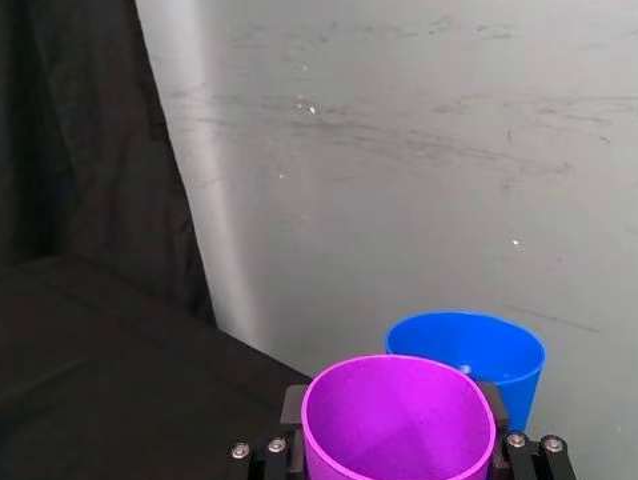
Of the spot at (348, 16) and the spot at (400, 436), the one sitting further away is the spot at (348, 16).
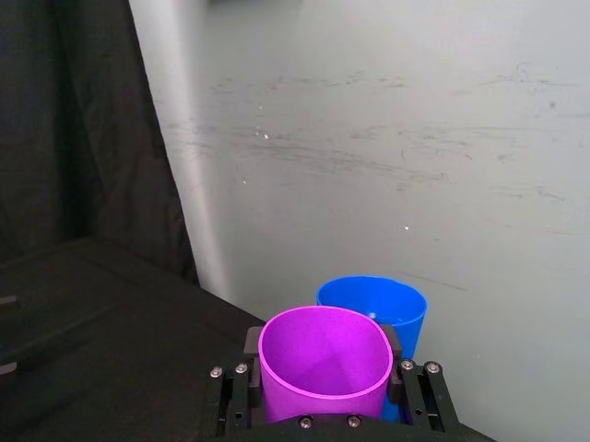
Of the spot at (360, 143) and the spot at (350, 258), the one sitting further away is the spot at (350, 258).
